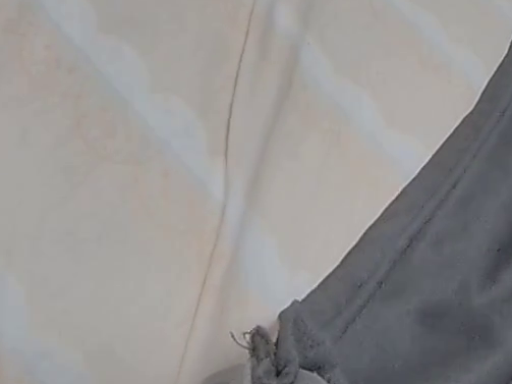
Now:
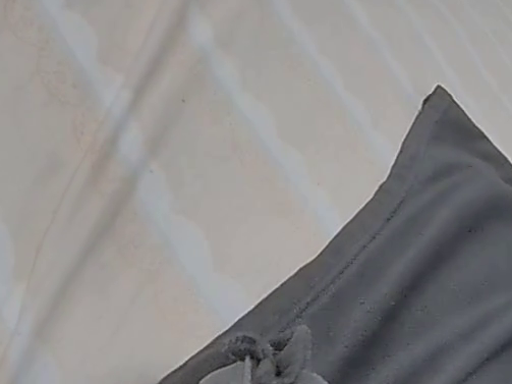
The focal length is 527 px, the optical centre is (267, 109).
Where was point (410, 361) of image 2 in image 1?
out of view
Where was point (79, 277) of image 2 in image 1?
[271, 144]
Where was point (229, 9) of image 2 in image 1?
out of view
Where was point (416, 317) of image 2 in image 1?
out of view
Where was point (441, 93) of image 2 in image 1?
out of view
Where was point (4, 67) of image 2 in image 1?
out of view
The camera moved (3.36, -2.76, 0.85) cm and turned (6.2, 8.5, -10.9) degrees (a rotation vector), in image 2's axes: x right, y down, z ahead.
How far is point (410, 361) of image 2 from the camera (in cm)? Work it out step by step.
In image 1: out of view, so can't triangulate
Depth: about 21.9 cm
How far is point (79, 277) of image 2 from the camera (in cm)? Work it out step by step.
In image 1: (271, 144)
Lens distortion: too large to triangulate
Depth: about 16.7 cm
